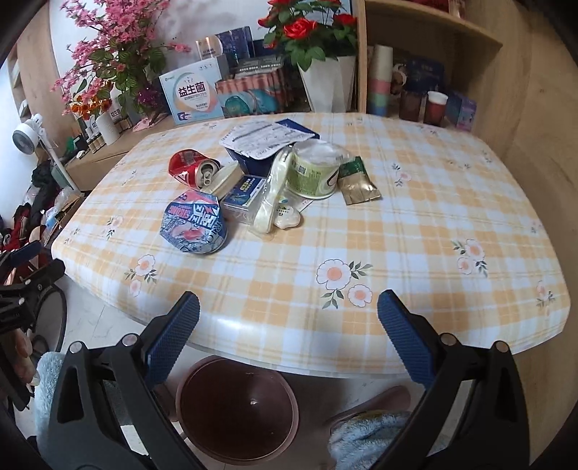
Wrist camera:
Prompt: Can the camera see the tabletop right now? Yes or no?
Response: yes

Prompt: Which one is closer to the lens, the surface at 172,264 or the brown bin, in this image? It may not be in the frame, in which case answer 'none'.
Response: surface at 172,264

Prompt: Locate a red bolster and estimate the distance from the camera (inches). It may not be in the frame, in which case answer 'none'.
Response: none

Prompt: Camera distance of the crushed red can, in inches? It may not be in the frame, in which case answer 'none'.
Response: 13

